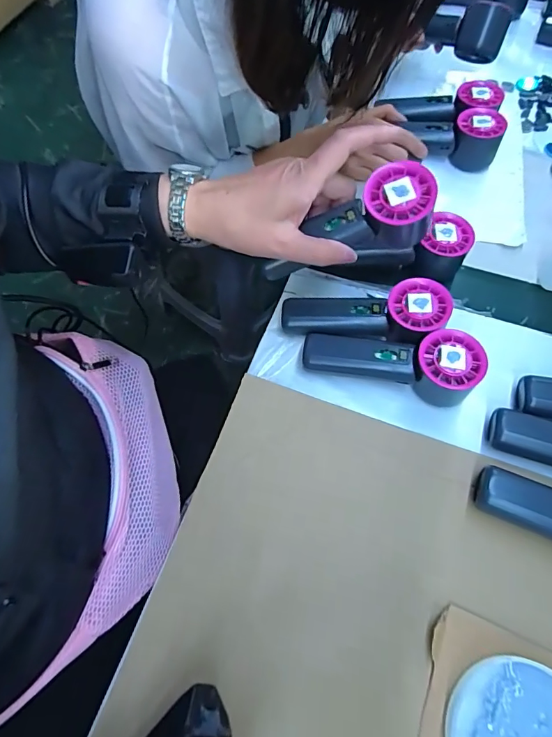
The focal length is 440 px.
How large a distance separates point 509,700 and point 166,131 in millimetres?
561

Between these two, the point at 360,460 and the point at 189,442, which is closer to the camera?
the point at 360,460

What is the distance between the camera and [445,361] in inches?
14.60

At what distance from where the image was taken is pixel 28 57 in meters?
1.759

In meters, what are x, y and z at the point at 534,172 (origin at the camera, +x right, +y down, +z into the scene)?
(0.331, -0.253, 0.529)

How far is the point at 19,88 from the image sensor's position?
167.0 centimetres

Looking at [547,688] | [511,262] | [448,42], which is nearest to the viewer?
[547,688]

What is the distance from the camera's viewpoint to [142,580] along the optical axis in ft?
1.294

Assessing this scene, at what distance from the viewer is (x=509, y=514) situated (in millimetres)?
351

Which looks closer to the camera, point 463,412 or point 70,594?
point 70,594

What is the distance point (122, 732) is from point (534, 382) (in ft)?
1.338

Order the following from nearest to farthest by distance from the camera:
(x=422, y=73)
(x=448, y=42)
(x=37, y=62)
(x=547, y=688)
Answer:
(x=547, y=688), (x=448, y=42), (x=422, y=73), (x=37, y=62)

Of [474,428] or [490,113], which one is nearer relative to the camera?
[474,428]

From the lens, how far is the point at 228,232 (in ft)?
1.096

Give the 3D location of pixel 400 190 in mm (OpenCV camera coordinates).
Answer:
(99, -144, 334)

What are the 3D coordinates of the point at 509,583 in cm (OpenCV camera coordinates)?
(18.3, 16.4, 35.3)

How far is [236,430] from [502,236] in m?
0.374

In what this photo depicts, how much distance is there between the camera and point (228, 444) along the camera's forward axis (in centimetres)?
39.1

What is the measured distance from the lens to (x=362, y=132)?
1.037 ft

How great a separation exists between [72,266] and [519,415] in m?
0.398

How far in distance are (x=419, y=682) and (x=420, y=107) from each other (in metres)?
0.602

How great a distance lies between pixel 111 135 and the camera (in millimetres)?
448

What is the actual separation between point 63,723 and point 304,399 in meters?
0.316
